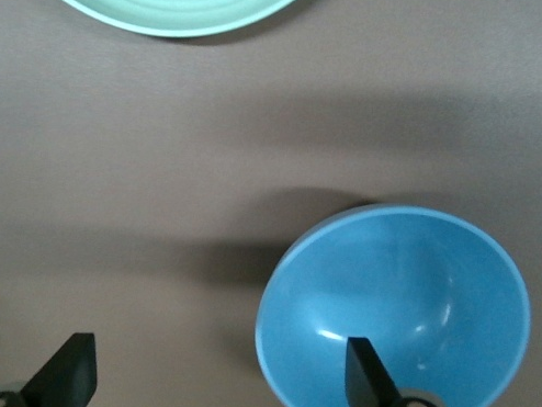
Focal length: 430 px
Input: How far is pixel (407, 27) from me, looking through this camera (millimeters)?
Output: 229 mm.
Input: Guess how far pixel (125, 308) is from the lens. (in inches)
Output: 10.7 in.
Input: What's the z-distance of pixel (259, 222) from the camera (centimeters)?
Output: 25.7 cm.
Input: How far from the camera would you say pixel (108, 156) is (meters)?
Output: 0.243 m.
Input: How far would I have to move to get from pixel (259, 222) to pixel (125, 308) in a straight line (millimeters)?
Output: 105 mm.
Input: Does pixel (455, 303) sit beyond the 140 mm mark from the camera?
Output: Yes.
